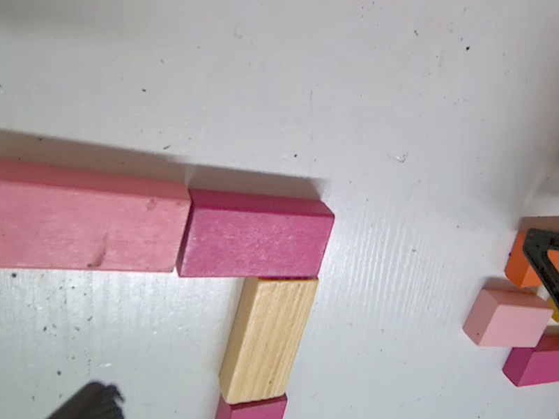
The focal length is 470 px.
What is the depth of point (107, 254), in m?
0.158
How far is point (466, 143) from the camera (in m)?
0.240
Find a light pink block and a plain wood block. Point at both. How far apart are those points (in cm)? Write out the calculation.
Light pink block: pixel (511, 314), depth ≈ 28.8 cm
Plain wood block: pixel (260, 346), depth ≈ 20.5 cm
Difference in the image plane ≈ 14.0 cm
Depth difference = 28.8 − 20.5 = 8.3 cm
Straight-line distance = √(difference in the image plane² + depth difference²) = √(14.0² + 8.3²) = 16.3 cm
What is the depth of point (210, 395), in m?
0.219
